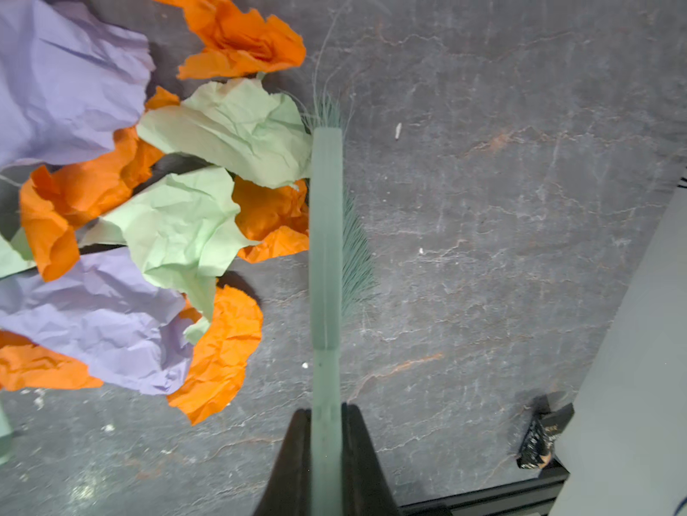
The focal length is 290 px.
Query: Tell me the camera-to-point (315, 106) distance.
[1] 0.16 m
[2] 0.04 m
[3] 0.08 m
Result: 1
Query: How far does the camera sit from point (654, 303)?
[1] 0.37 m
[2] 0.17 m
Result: 1
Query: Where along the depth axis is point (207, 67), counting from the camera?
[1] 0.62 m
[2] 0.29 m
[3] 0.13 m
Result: 3
